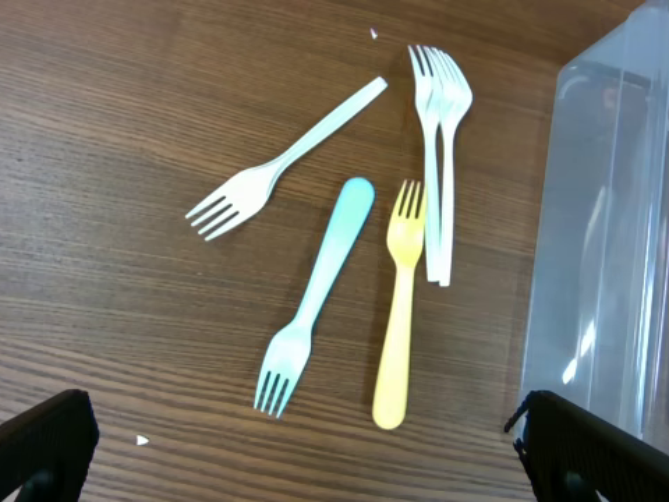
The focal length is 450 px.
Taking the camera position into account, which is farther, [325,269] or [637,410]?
[325,269]

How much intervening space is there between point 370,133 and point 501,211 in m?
0.110

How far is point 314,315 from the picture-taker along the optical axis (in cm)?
28.4

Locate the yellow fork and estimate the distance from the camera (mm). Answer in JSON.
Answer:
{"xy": [397, 314], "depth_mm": 297}

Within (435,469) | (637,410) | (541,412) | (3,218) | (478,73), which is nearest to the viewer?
(541,412)

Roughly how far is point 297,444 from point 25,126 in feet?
0.823

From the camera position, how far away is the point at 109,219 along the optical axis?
262 mm

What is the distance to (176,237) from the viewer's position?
271 mm

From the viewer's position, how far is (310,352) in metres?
0.285

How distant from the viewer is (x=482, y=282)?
0.320m

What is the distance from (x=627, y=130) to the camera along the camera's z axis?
0.881 feet

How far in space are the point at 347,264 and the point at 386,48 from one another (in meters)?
0.155

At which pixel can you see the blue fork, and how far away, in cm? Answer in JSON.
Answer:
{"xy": [318, 285], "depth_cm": 28.7}

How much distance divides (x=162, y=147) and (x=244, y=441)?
0.613 feet

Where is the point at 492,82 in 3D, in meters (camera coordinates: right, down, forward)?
(0.116, -0.124, 0.338)

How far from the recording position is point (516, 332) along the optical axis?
12.71 inches

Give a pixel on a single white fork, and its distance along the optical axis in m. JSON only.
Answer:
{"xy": [285, 161], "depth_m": 0.289}

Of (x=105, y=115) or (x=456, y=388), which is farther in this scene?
(x=456, y=388)

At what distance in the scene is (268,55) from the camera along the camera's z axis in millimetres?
297

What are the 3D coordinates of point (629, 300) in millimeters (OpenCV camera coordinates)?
(153, 26, 241)
